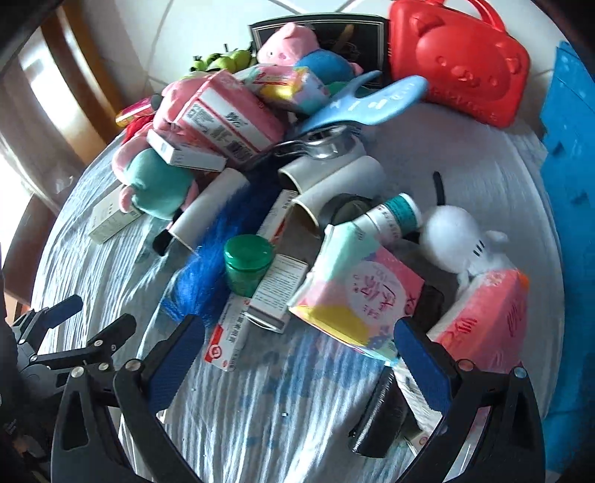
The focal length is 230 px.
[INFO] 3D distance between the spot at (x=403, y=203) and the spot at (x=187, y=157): 21 centimetres
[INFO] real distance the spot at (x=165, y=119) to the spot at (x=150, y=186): 14 centimetres
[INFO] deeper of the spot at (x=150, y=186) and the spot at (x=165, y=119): the spot at (x=165, y=119)
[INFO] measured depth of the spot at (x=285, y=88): 20 centimetres
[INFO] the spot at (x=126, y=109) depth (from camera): 50 centimetres
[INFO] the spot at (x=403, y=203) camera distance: 17 centimetres
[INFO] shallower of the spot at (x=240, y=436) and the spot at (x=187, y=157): the spot at (x=240, y=436)
